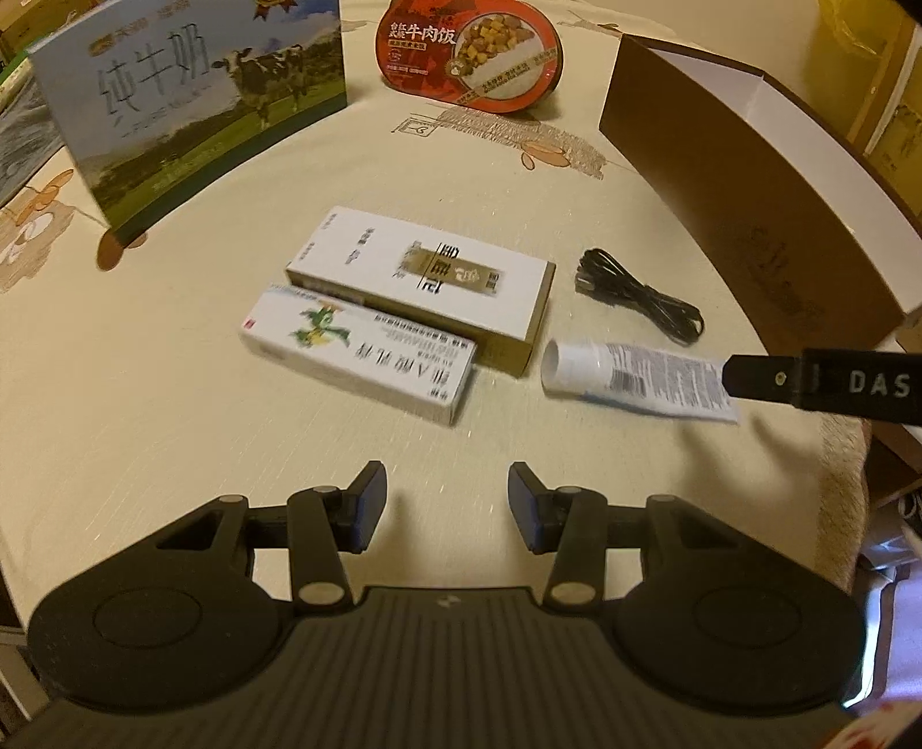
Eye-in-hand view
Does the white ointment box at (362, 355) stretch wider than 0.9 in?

Yes

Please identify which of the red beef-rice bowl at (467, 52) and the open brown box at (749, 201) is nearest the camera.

The open brown box

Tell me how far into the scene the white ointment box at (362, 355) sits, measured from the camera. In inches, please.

8.4 in

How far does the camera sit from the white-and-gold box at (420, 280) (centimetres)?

22.6 cm

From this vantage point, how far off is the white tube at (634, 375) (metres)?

0.224 m

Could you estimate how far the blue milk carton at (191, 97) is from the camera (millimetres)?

252 mm

